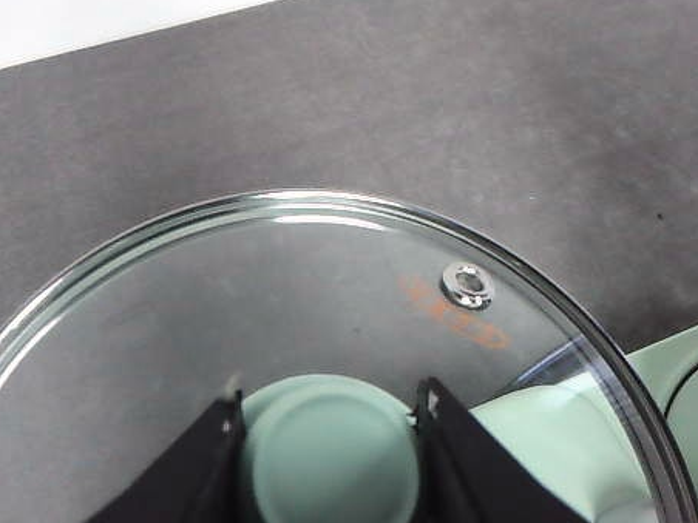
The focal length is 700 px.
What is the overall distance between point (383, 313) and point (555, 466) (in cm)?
4.9

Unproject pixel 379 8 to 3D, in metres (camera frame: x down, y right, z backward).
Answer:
(-0.204, 0.024, -0.561)

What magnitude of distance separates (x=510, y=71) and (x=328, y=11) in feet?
0.498

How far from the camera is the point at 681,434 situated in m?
0.324

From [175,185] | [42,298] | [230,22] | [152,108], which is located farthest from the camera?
[230,22]

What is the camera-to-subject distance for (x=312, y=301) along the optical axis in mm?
164

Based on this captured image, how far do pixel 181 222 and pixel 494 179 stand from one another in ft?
1.166

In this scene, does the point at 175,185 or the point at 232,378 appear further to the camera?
the point at 175,185

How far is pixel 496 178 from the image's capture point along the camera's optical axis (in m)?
0.485

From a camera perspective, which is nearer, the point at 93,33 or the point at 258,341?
the point at 258,341

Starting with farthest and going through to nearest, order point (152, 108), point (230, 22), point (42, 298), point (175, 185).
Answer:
point (230, 22)
point (152, 108)
point (175, 185)
point (42, 298)

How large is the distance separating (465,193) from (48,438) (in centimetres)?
37.1

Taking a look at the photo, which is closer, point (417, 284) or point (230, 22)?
point (417, 284)

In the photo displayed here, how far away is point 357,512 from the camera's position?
0.333 ft

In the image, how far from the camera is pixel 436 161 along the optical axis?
489 mm

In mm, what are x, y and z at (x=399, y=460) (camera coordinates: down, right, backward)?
(30, 7, -106)

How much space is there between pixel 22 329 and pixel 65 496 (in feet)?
0.116

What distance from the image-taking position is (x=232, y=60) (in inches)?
20.58

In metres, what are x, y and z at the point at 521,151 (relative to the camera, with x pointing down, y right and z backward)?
(-0.078, 0.122, -0.497)

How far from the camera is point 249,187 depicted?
46.8 centimetres

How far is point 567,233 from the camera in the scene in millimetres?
466

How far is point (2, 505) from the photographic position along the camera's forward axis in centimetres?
13.8

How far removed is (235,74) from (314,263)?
385mm
